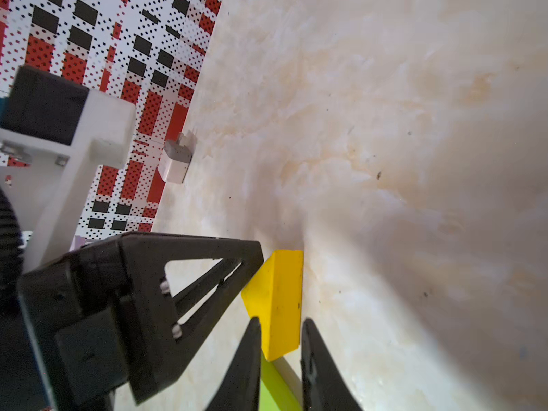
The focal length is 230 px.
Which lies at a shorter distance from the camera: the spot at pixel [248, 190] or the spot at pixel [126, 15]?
The spot at pixel [248, 190] is nearer.
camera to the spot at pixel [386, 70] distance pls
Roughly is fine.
Close to 14 cm.
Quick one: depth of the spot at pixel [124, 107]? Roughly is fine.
The spot at pixel [124, 107] sits about 12 cm away.
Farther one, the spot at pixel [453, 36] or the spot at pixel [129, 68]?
Probably the spot at pixel [129, 68].
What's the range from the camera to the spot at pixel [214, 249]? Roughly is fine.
Its depth is about 13 cm.
